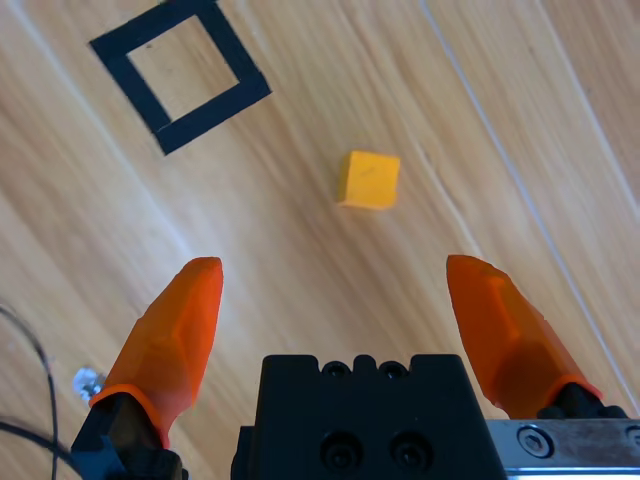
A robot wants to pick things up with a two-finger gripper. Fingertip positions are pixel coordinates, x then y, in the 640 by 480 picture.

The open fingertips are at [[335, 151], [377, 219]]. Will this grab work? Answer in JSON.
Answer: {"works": true}

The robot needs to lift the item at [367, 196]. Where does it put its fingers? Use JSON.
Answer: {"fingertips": [[326, 179], [397, 188]]}

